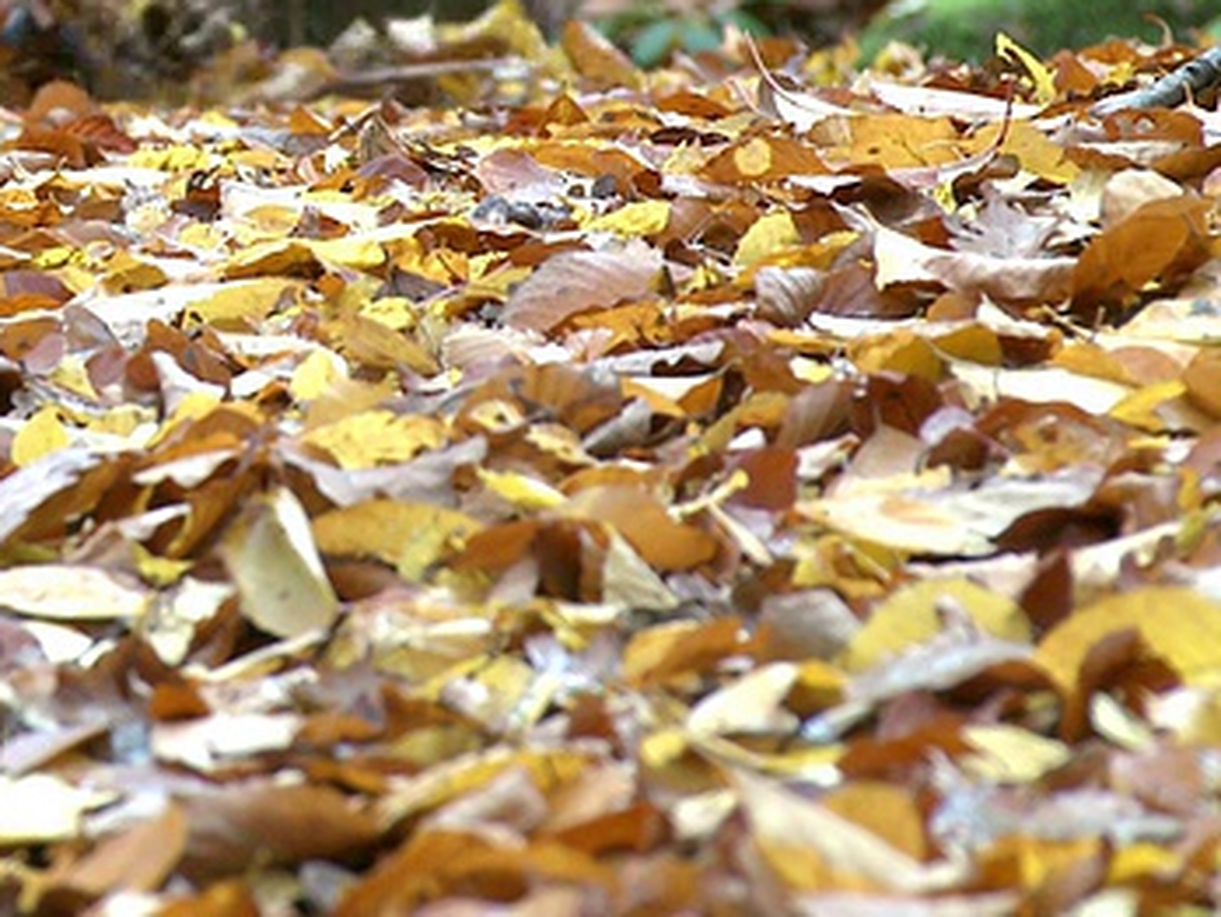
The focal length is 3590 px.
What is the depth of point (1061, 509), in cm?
157.4
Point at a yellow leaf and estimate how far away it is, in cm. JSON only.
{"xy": [928, 617], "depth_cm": 152.4}
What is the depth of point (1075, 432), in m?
1.606
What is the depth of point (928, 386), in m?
1.634
